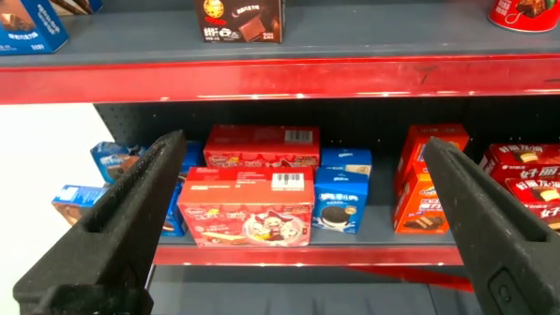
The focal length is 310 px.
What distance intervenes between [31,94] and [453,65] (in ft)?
1.53

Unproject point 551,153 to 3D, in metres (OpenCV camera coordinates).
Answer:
(0.551, -0.009, 0.612)

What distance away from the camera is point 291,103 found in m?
0.74

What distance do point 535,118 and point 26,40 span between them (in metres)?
1.00

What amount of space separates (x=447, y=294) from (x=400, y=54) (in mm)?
907

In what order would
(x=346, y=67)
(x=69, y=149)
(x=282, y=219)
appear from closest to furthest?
(x=346, y=67)
(x=282, y=219)
(x=69, y=149)

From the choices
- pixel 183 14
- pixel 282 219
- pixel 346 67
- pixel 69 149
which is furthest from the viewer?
pixel 69 149

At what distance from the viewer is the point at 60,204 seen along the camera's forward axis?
69.2 cm

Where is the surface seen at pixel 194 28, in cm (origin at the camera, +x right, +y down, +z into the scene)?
(-10.6, -15.9, 37.7)

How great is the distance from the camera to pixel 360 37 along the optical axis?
1.140 feet

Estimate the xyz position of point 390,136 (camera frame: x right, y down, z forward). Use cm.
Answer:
(29.0, -5.5, 79.8)

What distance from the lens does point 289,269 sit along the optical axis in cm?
104.2

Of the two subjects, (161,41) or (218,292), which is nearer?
(161,41)

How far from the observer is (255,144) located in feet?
2.07

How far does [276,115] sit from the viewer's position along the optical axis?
767 mm

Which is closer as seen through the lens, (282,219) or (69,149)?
(282,219)

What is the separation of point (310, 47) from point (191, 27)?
155 millimetres

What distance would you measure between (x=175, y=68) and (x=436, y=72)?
0.912 feet

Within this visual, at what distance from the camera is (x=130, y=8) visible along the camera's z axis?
17.16 inches

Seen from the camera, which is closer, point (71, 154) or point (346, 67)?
point (346, 67)

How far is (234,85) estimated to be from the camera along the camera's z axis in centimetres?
33.2

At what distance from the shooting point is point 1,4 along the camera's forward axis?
32.8cm

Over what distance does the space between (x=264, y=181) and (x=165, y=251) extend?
283 mm
